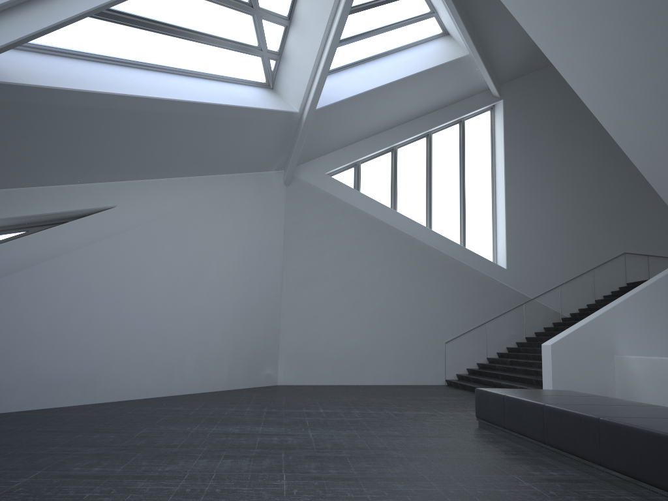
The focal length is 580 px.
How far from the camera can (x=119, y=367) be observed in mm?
10825

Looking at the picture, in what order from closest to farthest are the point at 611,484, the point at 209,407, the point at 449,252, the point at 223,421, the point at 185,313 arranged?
1. the point at 611,484
2. the point at 223,421
3. the point at 209,407
4. the point at 185,313
5. the point at 449,252

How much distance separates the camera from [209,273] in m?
13.3

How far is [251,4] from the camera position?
1223 cm

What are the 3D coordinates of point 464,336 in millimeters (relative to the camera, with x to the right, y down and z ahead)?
(4049, 2669, 17999)

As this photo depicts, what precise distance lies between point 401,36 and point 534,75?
6.48 metres

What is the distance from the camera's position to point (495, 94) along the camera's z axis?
19552 mm

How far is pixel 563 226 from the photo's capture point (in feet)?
65.8

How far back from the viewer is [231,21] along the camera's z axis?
12.2 meters

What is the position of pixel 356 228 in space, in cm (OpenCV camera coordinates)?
(67, -65, 1716)

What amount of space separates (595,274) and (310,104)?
12.2 metres

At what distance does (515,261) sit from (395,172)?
196 inches

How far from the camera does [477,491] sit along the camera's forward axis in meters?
4.83

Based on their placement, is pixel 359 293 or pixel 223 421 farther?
pixel 359 293

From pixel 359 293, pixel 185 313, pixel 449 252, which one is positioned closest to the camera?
pixel 185 313

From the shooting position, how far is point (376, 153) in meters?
18.3

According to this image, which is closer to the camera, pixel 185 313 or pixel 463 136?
pixel 185 313

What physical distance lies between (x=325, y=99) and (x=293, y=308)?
5759mm

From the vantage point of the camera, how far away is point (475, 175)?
777 inches

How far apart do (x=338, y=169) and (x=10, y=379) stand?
11161 millimetres

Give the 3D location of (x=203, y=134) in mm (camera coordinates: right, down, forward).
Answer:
(-2784, -2479, 12315)

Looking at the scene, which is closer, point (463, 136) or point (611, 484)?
point (611, 484)

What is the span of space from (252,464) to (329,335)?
426 inches
